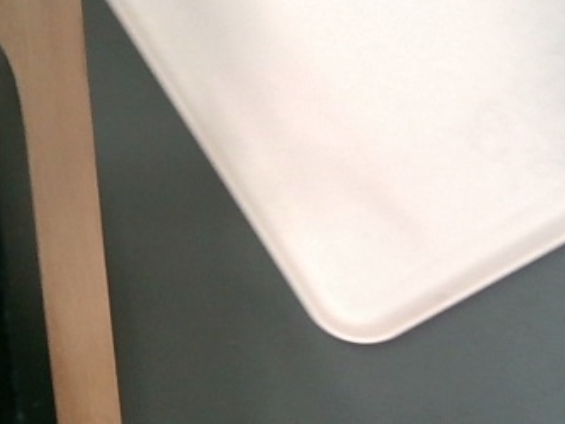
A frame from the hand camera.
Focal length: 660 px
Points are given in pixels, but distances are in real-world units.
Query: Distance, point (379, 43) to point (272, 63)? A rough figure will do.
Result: 6 cm
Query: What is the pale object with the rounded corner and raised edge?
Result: It looks like a flat tray or a shallow lid.
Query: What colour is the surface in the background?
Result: Dark grey
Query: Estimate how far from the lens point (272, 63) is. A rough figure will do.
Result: 37 cm
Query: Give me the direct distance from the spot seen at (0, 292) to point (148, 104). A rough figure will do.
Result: 29 cm
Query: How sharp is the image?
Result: Slightly soft and grainy
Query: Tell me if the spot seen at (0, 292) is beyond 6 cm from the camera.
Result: Yes
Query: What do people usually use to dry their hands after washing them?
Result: A towel
